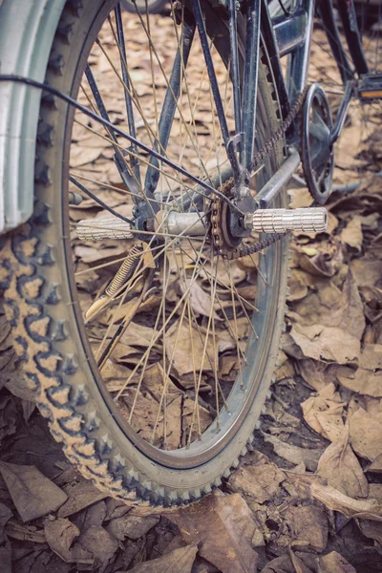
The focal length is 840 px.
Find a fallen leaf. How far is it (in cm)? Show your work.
Location: (333, 307)
Opposite edges: (293, 307), (363, 308)
Size in the image = √((363 - 293)² + (308 - 307)²) = 70 px
True size ≈ 12.0 cm
Distance from the camera = focal length × true size / size in the image = 840 × 12.0 / 70 = 144.0 cm
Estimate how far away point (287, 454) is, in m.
1.183
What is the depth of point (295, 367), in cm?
135.7
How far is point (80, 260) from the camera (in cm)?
151.0
